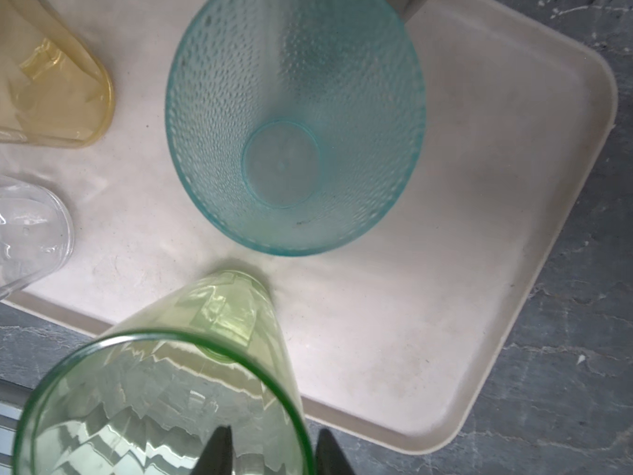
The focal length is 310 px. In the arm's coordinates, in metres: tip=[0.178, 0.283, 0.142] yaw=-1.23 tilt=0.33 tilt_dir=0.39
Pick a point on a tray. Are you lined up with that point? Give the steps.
Tray: pixel (399, 309)
Spot straight below the gripper: (271, 310)
Gap right in the picture ≈ 0.091 m
Gap up in the picture ≈ 0.000 m
Picture right, in the arm's axes = (cos(yaw), sin(yaw)) = (cos(-1.23), sin(-1.23)) = (0.334, -0.942)
Picture up, in the arm's axes = (-sin(yaw), cos(yaw)) = (0.942, 0.334)
Move = gap right × picture right + gap up × picture up = 0.091 × (0.334, -0.942) + 0.000 × (0.942, 0.334) = (0.030, -0.086) m
New position = tip + move = (0.178, 0.283) + (0.030, -0.086) = (0.208, 0.197) m
Length of the move = √(0.030² + (-0.086)²) = 0.091 m
Lined up (within 0.02 m)? 0.091 ≥ 0.02, so no
